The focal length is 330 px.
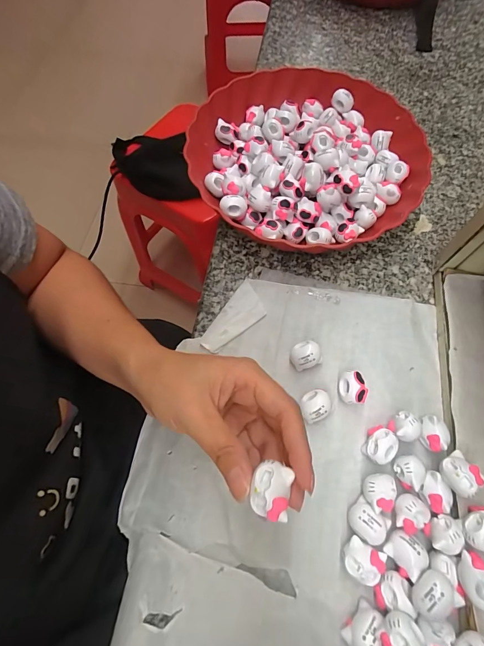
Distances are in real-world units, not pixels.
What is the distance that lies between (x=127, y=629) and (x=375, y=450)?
0.195 metres

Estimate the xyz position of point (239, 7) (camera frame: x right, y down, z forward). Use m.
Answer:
(-0.008, -1.348, 1.278)

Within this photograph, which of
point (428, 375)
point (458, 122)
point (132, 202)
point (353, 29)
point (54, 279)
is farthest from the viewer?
point (132, 202)

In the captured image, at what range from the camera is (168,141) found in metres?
0.628

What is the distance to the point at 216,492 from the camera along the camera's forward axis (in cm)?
25.9

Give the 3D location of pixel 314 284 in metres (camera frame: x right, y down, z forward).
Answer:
(0.070, -0.038, 0.309)

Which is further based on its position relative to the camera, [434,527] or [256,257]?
[256,257]

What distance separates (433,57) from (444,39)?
2.16 inches

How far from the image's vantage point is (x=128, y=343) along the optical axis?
0.803 feet

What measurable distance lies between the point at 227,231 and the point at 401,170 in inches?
7.63

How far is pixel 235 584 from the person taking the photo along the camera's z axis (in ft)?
0.771

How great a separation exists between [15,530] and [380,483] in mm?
238

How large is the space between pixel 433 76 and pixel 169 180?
486mm

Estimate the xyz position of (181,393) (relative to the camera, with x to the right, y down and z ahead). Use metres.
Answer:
(-0.033, 0.039, 0.204)

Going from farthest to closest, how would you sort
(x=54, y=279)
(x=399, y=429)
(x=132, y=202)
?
1. (x=132, y=202)
2. (x=54, y=279)
3. (x=399, y=429)

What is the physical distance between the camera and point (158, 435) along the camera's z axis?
0.909 ft

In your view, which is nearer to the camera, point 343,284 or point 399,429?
point 399,429

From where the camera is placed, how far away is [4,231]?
25.8 centimetres

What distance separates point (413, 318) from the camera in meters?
0.289

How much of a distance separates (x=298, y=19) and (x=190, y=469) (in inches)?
25.25

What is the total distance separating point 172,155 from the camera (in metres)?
0.628

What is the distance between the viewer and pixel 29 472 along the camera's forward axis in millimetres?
251

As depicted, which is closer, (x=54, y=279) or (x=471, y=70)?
(x=54, y=279)
